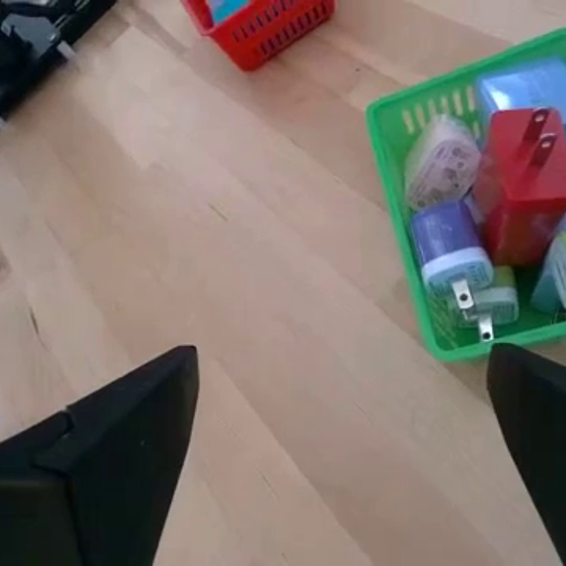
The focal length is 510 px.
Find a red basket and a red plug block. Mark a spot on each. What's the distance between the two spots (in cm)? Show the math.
Red basket: at (249, 47), depth ≈ 40.3 cm
Red plug block: at (525, 194), depth ≈ 19.6 cm
Gap in the image plane ≈ 19.7 cm
Depth gap = 40.3 - 19.6 = 20.7 cm
Total distance = sqrt(gap in the image plane^2 + depth gap^2) = sqrt(19.7^2 + 20.7^2) = 28.6 cm
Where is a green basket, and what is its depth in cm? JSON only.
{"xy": [400, 115], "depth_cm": 28.0}
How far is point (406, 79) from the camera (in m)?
0.358
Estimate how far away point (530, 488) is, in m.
0.092
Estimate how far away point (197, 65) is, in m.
0.460
